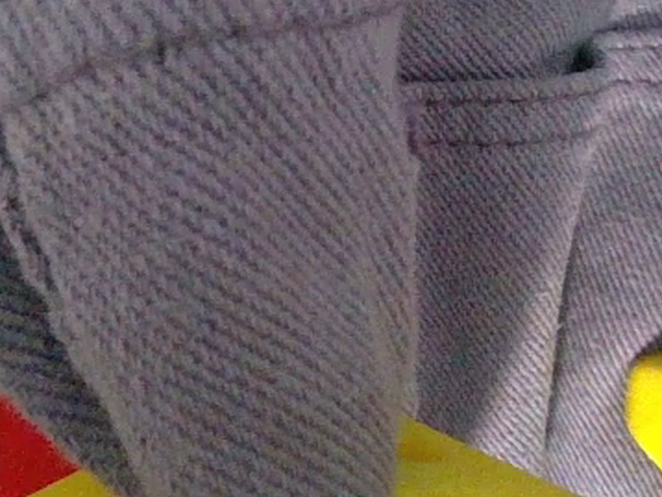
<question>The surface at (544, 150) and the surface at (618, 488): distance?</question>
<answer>0.064 metres</answer>
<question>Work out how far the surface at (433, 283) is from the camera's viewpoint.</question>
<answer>0.129 metres</answer>
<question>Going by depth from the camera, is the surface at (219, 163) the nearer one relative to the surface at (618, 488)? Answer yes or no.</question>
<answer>yes</answer>
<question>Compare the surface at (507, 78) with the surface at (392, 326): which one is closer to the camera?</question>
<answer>the surface at (392, 326)</answer>
